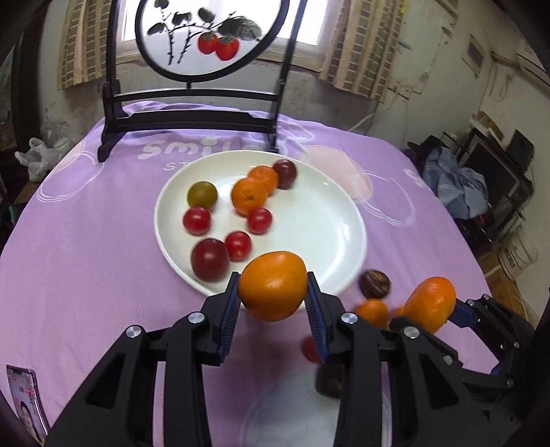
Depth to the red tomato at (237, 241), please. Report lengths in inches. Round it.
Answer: About 8 in.
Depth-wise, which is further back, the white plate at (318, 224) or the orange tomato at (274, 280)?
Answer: The white plate.
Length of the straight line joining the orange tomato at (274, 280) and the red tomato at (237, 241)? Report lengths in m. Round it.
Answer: About 0.11 m.
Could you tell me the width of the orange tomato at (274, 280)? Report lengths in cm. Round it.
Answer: About 4 cm.
